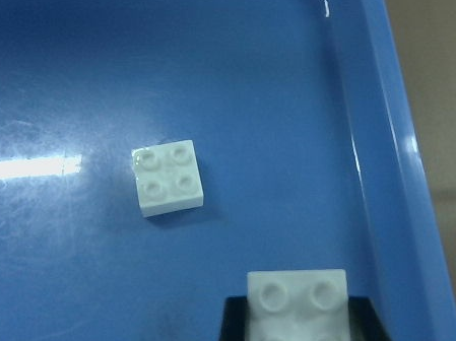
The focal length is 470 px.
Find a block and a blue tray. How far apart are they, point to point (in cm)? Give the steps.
Block: pixel (167, 176), depth ≈ 23.8 cm
Blue tray: pixel (92, 44), depth ≈ 28.5 cm
Difference in the image plane ≈ 9.5 cm
Depth difference = 28.5 - 23.8 = 4.7 cm
Total distance = √(difference in the image plane² + depth difference²) = √(9.5² + 4.7²) = 10.6 cm
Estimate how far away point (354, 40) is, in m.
0.29
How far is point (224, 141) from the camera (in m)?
0.27
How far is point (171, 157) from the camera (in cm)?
24.2
